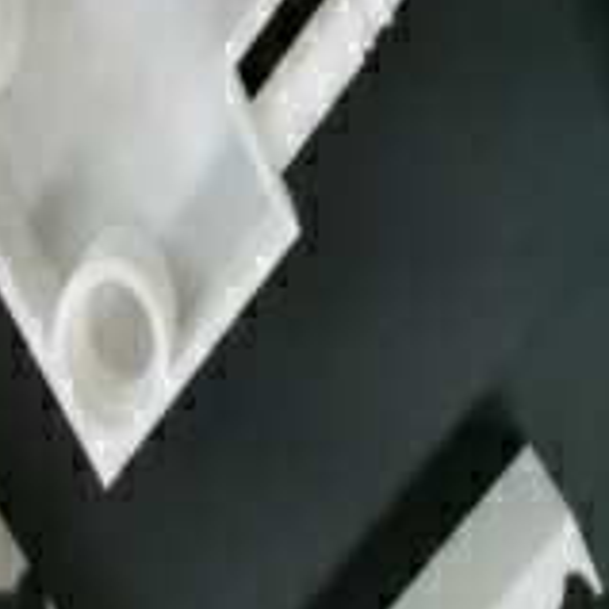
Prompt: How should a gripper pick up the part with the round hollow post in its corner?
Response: Grip it gently by a straight outer edge, keeping clear of the round post.

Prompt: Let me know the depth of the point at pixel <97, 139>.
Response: ~0.184 m

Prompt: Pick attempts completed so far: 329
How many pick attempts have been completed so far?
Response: 329 pick attempts

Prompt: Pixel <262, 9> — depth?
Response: ~0.159 m

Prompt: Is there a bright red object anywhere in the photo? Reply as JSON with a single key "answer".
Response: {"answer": "no"}

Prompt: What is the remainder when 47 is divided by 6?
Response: The remainder is 5.

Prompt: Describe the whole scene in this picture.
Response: Pale, smooth pieces lie against a dark grey background. The one at the upper left has raised edges, a pointed corner with a hollow round post, and a narrow arm beside a slot. Another pale piece enters at the lower right, with a dark shadow next to it.

